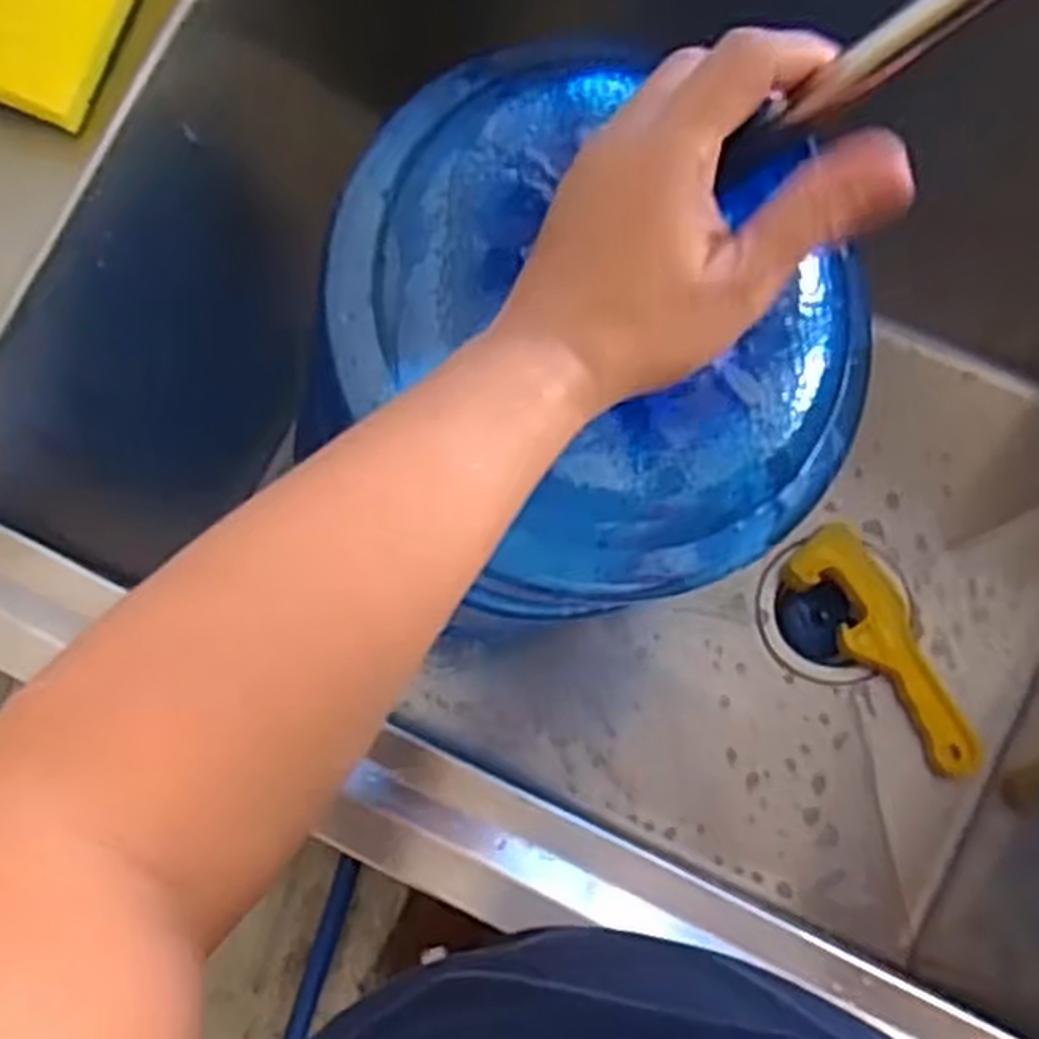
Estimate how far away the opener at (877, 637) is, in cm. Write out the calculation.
Edges: (783, 561), (981, 760)
Actual span ≈ 20.9 cm
Apparent span = √((981 - 783)² + (760 - 561)²) = 281 px
Focal length ≈ 1090 px
Depth = focal length · actual span / apparent span = 1090 · 20.9 / 281 = 81.1 cm
